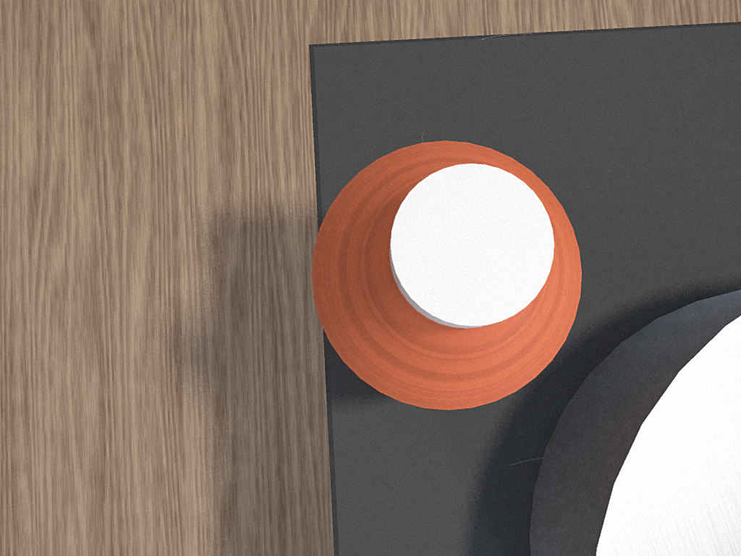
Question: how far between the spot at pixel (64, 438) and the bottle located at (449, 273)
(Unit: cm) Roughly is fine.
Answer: 104 cm

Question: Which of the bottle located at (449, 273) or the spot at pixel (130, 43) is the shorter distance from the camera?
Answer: the bottle located at (449, 273)

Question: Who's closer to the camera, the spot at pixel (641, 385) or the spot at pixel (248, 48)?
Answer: the spot at pixel (641, 385)

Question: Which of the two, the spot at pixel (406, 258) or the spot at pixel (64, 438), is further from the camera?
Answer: the spot at pixel (64, 438)

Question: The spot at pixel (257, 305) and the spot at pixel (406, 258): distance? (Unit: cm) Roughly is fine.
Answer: 97 cm

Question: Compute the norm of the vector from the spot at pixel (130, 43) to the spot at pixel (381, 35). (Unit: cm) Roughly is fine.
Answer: 31 cm

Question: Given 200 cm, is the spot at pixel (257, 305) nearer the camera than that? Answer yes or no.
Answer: yes

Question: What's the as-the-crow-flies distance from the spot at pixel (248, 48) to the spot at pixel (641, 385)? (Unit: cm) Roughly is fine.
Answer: 96 cm

